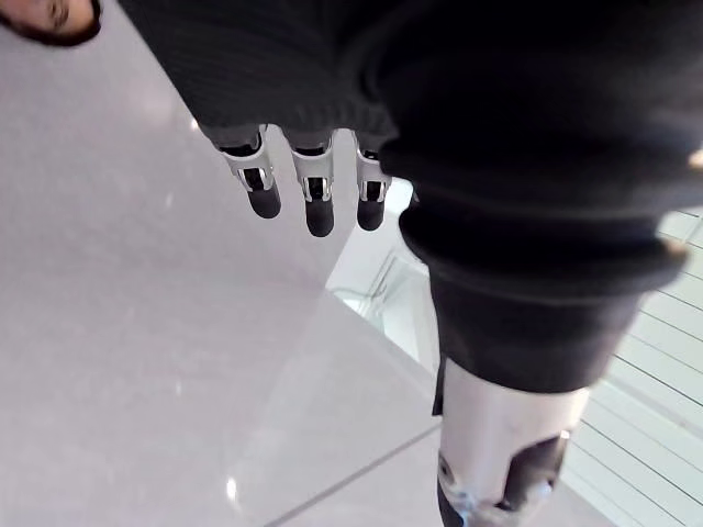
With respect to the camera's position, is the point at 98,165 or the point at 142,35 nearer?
the point at 142,35

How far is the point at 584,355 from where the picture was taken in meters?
0.069

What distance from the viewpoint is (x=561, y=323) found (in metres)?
0.066

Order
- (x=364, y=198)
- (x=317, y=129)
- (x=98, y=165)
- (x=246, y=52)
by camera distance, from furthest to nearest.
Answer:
(x=98, y=165) → (x=364, y=198) → (x=317, y=129) → (x=246, y=52)

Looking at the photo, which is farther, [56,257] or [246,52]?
[56,257]

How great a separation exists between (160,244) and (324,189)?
697 mm

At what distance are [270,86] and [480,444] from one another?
0.104 metres

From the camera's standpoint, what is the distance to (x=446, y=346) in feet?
0.286

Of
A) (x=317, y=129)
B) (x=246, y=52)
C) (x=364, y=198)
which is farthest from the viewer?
(x=364, y=198)

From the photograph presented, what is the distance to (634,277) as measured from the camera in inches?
2.18

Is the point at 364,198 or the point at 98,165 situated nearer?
the point at 364,198

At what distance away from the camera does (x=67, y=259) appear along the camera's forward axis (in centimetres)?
64.9

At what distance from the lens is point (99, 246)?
0.671 meters

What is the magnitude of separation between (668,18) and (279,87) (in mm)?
62

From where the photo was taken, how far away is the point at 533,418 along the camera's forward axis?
0.079 metres

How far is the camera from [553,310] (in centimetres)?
6.5

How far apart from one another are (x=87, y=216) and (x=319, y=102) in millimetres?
778

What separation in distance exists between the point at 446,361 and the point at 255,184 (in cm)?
11.9

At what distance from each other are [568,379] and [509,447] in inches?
1.15

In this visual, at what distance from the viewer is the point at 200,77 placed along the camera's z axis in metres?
0.073

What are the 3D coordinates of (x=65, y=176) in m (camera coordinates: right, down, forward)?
(-0.543, -0.182, 0.609)

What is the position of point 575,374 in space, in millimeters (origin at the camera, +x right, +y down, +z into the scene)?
(46, 21, 71)

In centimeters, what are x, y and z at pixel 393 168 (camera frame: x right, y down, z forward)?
(0.6, -2.1, 6.4)
